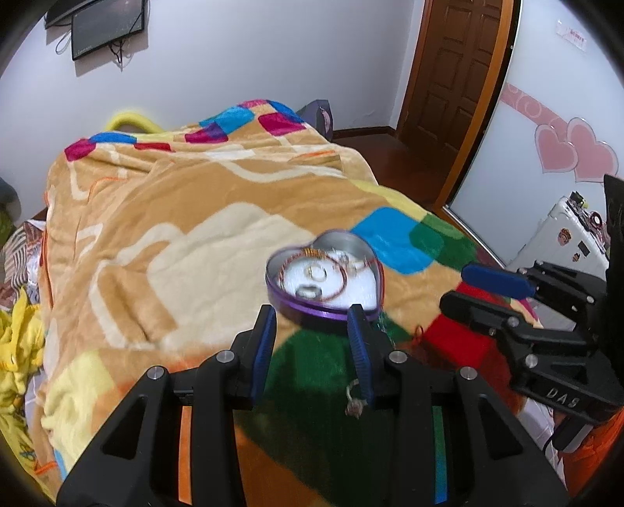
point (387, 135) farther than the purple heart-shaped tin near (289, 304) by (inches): 70
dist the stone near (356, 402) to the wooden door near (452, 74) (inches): 78
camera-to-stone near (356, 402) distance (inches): 6
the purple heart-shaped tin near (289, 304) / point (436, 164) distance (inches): 77
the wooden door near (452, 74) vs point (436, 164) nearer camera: wooden door near (452, 74)
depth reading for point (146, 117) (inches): 35
